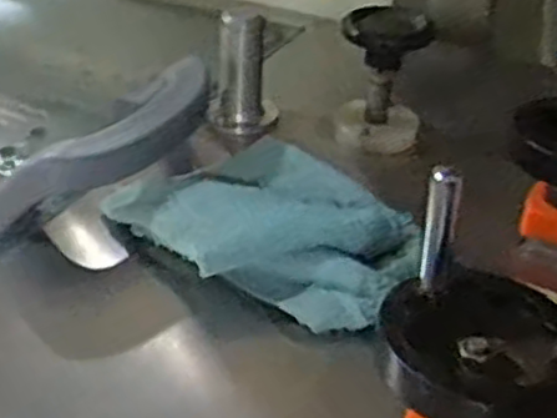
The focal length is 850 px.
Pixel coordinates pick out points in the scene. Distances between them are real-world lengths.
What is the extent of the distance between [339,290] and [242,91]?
0.28 meters

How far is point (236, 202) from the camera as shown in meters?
0.62

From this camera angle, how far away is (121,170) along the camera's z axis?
64.1 cm

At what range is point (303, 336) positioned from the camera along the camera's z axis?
583 mm

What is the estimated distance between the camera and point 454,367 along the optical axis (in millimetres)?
443

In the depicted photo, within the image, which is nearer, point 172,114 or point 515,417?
point 515,417

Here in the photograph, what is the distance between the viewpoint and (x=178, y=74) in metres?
0.75

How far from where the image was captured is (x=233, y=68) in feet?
2.55

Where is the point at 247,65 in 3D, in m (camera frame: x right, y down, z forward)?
(-0.029, -0.132, 0.784)

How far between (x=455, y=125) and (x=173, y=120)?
53.1cm

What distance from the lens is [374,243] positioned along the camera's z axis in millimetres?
604

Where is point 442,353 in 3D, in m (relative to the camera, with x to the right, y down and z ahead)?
(0.081, 0.072, 0.446)

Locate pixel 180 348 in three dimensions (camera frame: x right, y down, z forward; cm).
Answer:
(-6.2, 8.7, 53.4)

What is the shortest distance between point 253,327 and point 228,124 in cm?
25.9

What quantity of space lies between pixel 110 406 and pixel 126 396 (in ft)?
0.04

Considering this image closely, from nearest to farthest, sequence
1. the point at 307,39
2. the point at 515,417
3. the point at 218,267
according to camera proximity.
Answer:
the point at 515,417 < the point at 218,267 < the point at 307,39

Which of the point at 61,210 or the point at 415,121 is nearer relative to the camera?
the point at 61,210

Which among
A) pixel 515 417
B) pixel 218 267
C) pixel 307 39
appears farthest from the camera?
pixel 307 39

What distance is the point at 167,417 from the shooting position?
1.566 ft

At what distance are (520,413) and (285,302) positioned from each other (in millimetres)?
196

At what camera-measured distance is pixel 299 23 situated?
103.5 centimetres

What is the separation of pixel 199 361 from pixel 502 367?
0.578 ft

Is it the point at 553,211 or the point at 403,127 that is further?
the point at 403,127
